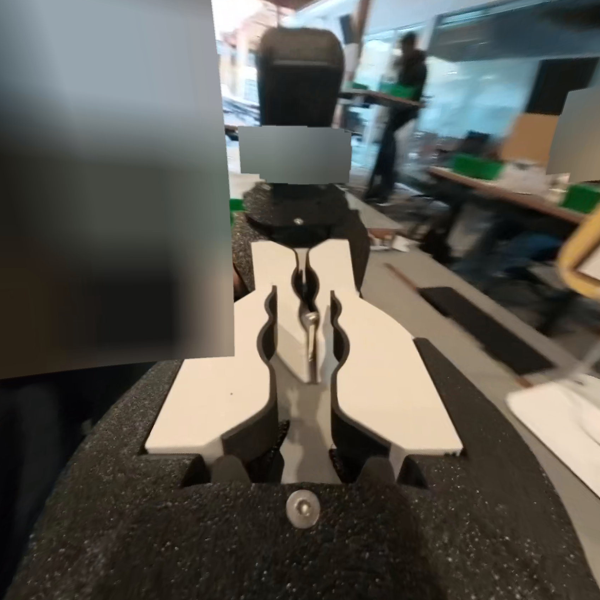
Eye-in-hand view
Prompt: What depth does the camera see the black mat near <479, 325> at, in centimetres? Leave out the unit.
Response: 53.3

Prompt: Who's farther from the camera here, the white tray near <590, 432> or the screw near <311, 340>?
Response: white tray

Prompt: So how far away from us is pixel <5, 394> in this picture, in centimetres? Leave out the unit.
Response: 17.2

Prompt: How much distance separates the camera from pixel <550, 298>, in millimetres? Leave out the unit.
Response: 2297

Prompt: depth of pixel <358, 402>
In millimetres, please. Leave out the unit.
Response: 70

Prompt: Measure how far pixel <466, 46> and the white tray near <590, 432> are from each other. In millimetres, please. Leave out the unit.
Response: 6119

